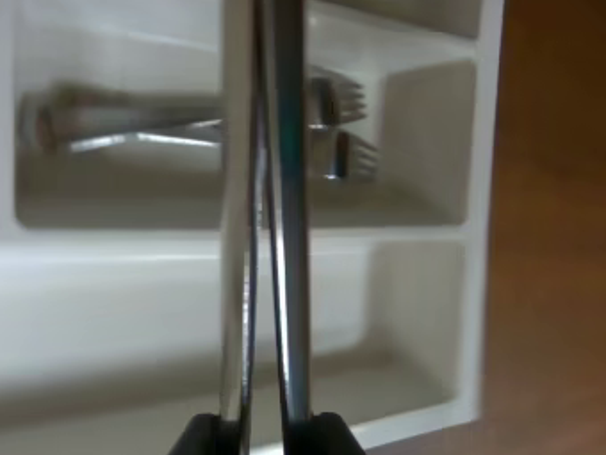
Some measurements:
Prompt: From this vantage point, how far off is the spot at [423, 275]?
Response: It's about 34.5 centimetres away.

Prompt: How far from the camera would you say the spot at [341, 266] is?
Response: Roughly 34.0 centimetres from the viewpoint.

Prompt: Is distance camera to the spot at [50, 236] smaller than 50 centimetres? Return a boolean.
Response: true

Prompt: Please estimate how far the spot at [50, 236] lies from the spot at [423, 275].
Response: Somewhere around 21.6 centimetres.

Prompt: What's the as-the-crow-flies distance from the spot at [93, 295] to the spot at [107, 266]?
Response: About 1.4 centimetres apart.

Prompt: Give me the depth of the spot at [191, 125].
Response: Depth: 27.8 centimetres.

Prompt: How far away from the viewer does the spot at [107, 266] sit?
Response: Looks like 26.1 centimetres.

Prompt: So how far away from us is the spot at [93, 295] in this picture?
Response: Roughly 25.9 centimetres from the viewpoint.

